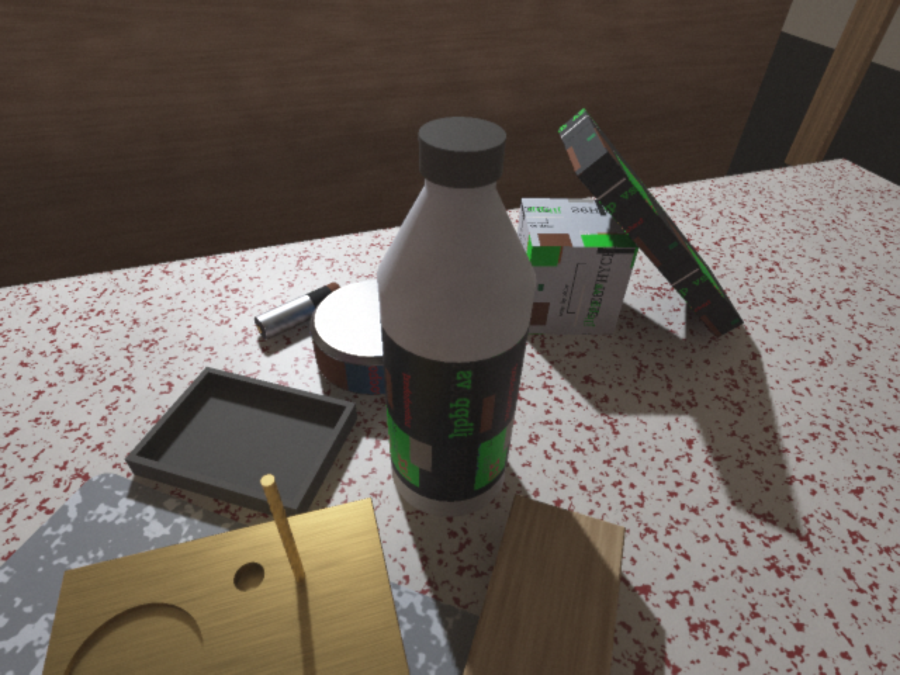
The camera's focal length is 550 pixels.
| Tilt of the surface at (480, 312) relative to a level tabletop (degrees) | 63 deg |
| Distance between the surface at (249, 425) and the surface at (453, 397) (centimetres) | 16.1 cm |
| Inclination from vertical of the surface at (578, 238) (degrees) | 90 deg |
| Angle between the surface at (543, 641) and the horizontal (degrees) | 0 deg |
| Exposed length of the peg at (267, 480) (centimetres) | 6.7 cm |
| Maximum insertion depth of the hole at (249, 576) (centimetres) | 0.6 cm |
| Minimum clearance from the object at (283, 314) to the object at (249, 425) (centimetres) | 4.3 cm |
